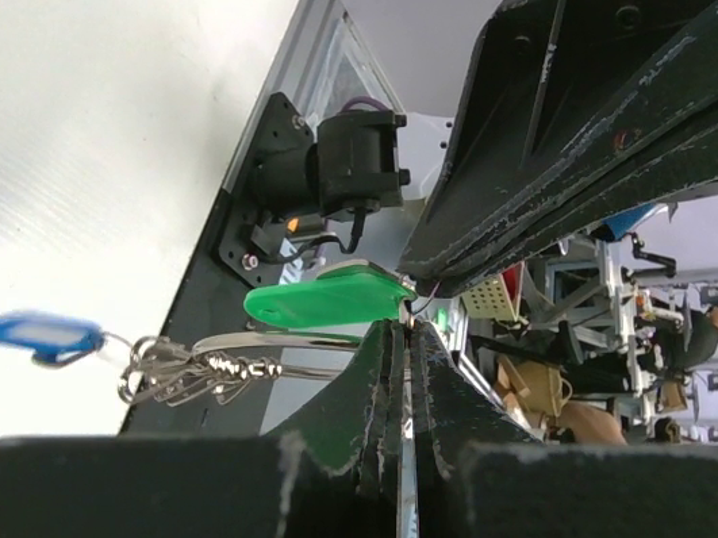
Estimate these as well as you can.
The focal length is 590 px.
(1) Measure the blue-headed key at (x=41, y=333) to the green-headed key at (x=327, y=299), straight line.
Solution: They're about 25.8 centimeters apart.
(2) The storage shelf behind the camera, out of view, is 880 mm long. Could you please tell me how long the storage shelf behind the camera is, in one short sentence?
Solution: The storage shelf is 880 mm long.
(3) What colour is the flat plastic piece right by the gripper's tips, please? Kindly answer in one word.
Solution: Green
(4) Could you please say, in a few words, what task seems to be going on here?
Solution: Handling keys on a ring
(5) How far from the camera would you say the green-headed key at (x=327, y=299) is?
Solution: Around 16.8 centimeters.
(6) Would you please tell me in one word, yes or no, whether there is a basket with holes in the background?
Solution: Yes
